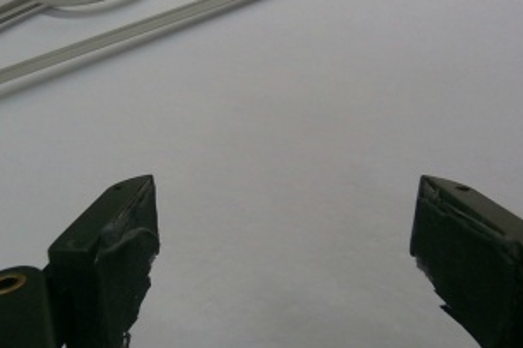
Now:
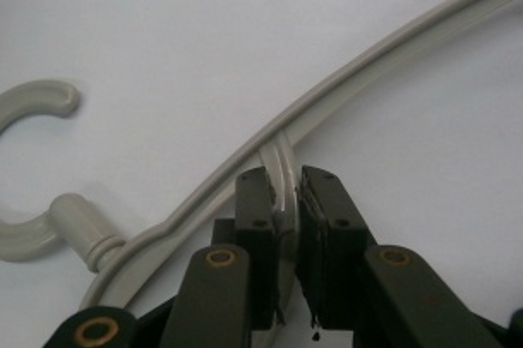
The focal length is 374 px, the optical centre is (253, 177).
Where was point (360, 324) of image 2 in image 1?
on the gripper
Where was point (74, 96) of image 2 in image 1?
out of view
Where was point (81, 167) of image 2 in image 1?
out of view
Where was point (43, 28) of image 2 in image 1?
out of view
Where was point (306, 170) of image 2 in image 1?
on the gripper
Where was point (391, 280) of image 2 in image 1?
on the gripper
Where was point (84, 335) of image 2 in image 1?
on the gripper
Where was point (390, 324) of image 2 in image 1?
on the gripper
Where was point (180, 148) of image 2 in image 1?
out of view
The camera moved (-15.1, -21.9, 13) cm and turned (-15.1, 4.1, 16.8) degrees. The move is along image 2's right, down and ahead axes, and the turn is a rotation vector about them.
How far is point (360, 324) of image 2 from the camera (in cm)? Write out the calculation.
Same point in image 1: it moves with the camera, so can't triangulate
Depth ≈ 7.2 cm
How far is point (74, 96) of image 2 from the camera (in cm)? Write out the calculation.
Same point in image 1: out of view, so can't triangulate
Depth ≈ 13.6 cm
